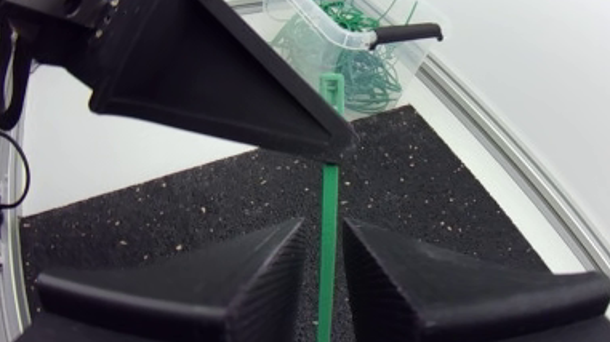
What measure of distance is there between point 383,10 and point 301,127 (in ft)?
1.541

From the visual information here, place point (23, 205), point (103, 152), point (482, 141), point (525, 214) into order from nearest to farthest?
point (23, 205), point (103, 152), point (525, 214), point (482, 141)

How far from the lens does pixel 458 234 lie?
0.424 m

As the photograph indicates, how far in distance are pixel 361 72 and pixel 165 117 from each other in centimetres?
38.1

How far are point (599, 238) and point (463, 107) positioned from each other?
32.5 centimetres

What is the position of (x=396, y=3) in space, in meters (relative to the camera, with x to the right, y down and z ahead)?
(0.135, -0.249, 0.491)

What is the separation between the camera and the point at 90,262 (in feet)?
1.096

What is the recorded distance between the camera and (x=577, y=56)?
15.32 inches

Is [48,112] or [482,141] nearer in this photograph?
[48,112]

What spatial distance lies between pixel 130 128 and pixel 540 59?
0.609 meters

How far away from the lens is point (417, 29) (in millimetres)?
392

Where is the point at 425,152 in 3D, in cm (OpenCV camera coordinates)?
(17.2, -2.5, 50.4)

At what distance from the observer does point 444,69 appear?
1.994 ft

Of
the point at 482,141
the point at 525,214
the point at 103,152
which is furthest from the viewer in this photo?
the point at 482,141

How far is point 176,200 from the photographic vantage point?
400 millimetres

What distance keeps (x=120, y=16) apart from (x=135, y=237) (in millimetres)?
329

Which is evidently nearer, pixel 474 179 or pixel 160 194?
pixel 160 194

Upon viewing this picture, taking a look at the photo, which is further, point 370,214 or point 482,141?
point 482,141

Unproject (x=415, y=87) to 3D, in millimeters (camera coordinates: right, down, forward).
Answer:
(197, -148, 616)

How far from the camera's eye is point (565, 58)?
0.406 meters

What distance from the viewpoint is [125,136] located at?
45.5cm

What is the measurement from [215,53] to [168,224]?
31.7cm

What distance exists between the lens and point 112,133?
454mm
